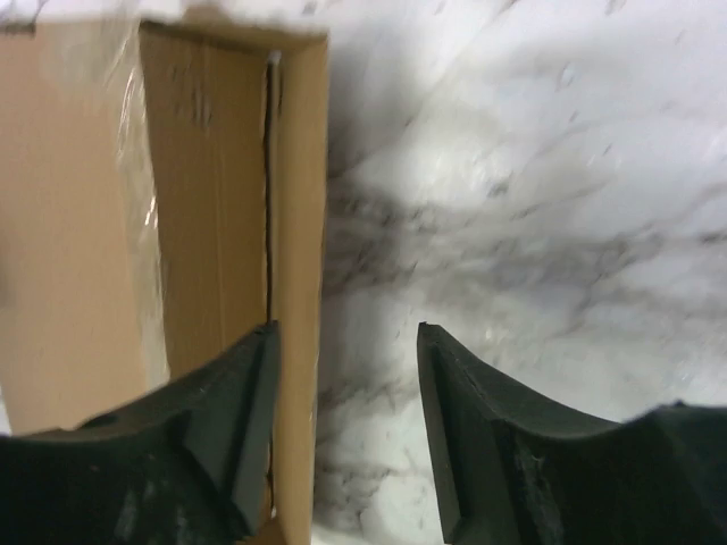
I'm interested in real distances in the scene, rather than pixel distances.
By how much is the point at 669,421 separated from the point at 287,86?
0.526 ft

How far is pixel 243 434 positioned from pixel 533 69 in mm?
137

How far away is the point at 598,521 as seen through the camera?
0.137 feet

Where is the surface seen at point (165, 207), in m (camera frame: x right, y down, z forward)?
(-0.071, -0.024, 0.155)

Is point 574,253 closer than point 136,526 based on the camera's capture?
No

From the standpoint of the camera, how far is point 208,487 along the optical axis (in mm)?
83

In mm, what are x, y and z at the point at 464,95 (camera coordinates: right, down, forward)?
(34, -63, 154)

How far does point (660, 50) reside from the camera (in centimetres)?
12.4

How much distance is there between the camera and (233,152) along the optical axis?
0.165m

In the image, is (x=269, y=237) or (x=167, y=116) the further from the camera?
(x=269, y=237)

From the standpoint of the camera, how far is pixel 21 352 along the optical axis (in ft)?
0.758

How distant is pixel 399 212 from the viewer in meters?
0.179

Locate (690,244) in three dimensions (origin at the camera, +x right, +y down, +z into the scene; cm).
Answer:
(9.8, -0.9, 13.3)

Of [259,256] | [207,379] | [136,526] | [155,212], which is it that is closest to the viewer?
[136,526]

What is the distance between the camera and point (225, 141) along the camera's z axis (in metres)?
0.162

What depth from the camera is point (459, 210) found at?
0.166 metres

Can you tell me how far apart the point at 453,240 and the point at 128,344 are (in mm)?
139

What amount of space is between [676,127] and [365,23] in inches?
4.36

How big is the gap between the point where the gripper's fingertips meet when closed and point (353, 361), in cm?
6.6

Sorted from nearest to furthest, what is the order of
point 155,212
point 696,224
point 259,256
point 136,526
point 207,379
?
point 136,526
point 207,379
point 696,224
point 155,212
point 259,256

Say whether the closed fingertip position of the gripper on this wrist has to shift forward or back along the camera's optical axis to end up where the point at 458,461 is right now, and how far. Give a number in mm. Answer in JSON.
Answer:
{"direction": "back", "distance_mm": 60}

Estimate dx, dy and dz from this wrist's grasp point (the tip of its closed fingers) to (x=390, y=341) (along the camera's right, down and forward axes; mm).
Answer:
(16, 10, 49)

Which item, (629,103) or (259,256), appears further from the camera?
(259,256)

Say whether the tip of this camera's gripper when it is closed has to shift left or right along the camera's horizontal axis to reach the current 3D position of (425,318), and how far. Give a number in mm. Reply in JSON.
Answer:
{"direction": "right", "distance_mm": 30}

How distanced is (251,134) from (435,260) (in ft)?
0.281

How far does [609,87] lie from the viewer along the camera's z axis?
133 millimetres

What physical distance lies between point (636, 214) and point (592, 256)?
0.018 metres
